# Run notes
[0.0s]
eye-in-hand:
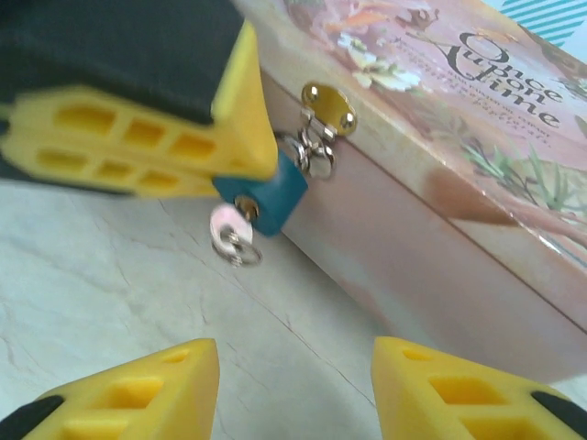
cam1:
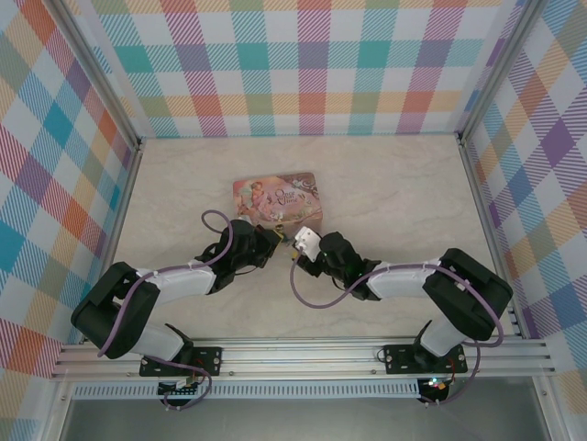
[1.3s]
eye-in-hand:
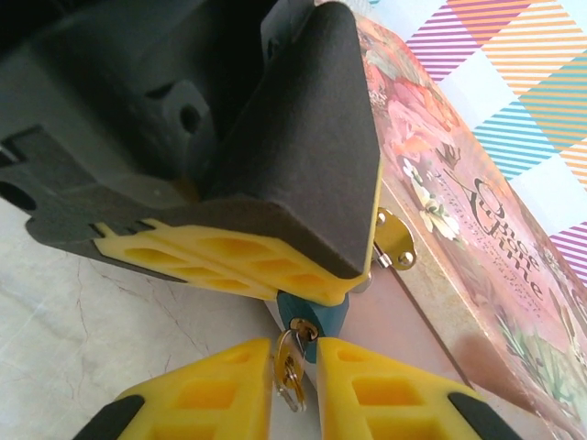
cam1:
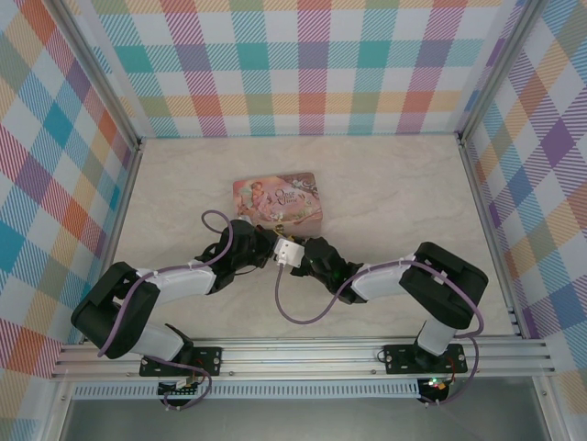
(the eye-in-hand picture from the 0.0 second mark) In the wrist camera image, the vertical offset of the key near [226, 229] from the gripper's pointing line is 2.7 cm up.
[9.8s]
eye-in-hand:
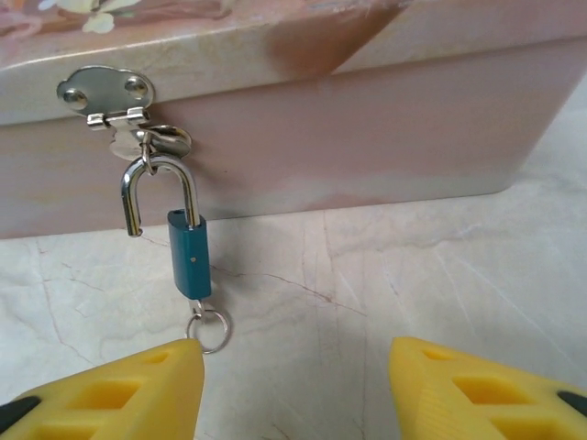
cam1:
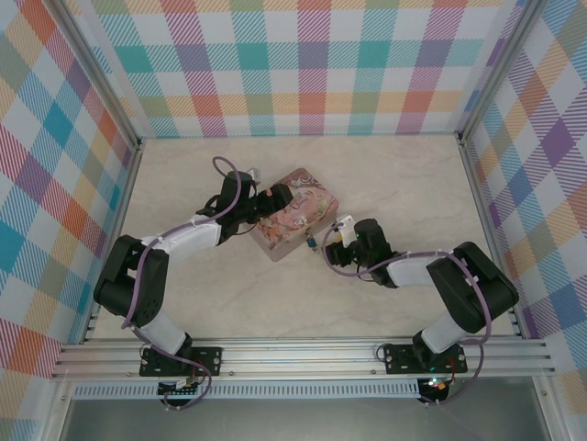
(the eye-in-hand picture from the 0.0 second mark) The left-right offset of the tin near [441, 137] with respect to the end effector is 4.7 cm to the right.
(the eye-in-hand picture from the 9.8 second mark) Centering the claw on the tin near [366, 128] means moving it 2.1 cm to the right and 5.1 cm up.
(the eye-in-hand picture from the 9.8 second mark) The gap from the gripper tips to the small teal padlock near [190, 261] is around 4.5 cm.
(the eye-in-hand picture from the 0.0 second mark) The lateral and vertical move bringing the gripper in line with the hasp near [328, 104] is 1.2 cm to the right and 5.4 cm up.
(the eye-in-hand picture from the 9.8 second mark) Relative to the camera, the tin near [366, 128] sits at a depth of 10.3 cm.
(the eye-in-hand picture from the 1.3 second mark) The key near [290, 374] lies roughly 0.5 cm from the fingertips.
